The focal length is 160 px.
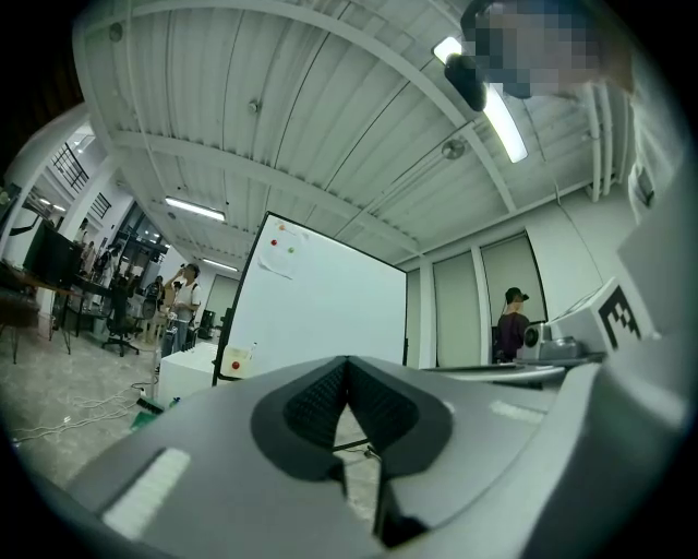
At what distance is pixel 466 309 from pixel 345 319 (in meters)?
2.060

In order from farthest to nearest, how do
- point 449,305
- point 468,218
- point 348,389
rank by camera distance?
1. point 449,305
2. point 468,218
3. point 348,389

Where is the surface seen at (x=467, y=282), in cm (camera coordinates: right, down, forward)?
(177.1, 5.2, 214.6)

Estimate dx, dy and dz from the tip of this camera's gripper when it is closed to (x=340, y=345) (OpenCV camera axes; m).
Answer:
(-0.051, 0.319, 0.768)

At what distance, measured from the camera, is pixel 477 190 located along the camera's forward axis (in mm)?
1498

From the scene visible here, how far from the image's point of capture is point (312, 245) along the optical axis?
35.99 inches

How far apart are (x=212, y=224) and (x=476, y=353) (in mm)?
5053

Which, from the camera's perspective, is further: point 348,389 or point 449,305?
point 449,305

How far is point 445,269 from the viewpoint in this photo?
2509 mm

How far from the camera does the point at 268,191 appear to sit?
1986 millimetres

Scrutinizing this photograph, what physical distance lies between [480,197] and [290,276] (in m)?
2.261

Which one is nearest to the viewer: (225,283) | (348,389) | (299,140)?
(348,389)

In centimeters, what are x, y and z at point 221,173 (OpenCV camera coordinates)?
(-168.3, -140.8, 164.2)

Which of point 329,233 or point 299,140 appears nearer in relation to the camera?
point 299,140

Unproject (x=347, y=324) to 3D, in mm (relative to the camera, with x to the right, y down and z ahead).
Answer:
(-7, 267, 932)

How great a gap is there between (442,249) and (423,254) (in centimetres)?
35.8

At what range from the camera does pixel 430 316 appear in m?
2.401

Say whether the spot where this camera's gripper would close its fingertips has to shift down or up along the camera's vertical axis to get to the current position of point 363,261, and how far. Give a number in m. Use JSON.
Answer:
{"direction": "up", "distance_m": 0.170}

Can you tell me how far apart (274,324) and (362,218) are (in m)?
1.868

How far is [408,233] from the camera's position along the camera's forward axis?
99.98 inches

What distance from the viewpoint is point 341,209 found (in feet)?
6.763

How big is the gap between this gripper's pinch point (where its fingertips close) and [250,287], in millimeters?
735

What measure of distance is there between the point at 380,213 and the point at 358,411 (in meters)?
2.386

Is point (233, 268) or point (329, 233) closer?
point (329, 233)

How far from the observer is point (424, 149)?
1.237 metres

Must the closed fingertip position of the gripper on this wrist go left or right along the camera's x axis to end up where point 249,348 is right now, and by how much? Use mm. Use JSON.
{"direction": "left", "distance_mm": 442}

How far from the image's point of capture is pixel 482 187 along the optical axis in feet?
4.693
